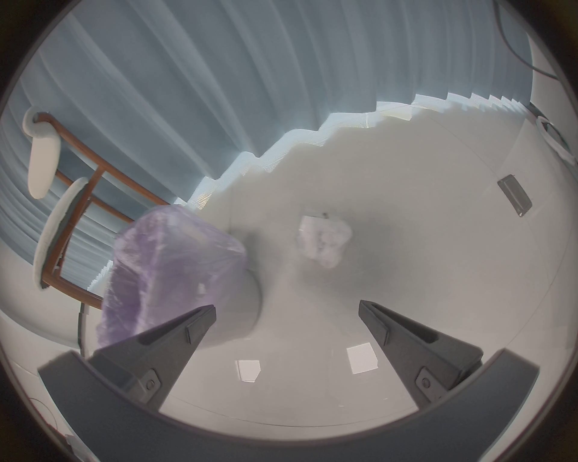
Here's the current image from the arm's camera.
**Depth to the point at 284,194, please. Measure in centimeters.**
approximately 43.5 centimeters

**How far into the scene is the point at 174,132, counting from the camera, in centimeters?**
approximately 36.2 centimeters

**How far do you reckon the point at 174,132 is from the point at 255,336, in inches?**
approximately 23.7 inches

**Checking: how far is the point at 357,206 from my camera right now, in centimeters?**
approximately 33.0 centimeters

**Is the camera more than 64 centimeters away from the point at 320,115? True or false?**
false

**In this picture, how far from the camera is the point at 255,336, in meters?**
approximately 0.286 meters

